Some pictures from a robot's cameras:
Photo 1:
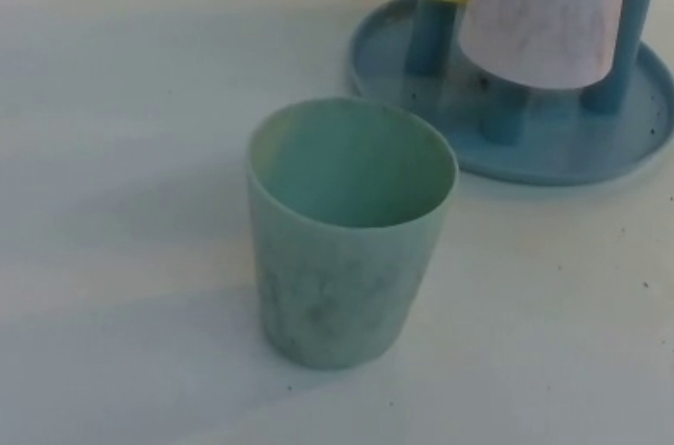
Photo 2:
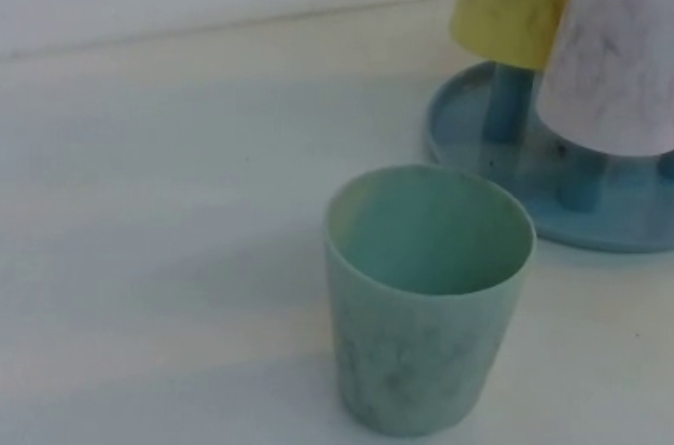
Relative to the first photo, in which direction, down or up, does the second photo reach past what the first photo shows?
up
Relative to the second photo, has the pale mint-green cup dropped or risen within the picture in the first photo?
risen
